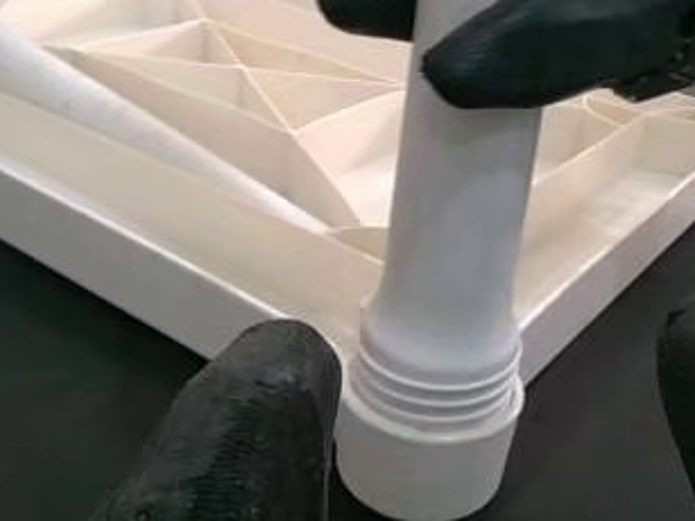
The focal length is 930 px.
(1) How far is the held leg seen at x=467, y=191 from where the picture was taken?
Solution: about 24.0 cm
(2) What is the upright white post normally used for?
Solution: It looks like a leg, which is normally used to hold up a piece of furniture such as a table.
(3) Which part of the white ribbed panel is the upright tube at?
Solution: The upright tube is at the corner of the white ribbed panel.
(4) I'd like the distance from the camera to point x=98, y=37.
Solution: about 65.5 cm
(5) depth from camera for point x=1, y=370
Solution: about 35.1 cm
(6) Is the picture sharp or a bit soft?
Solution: The picture is a bit soft, with little fine detail.
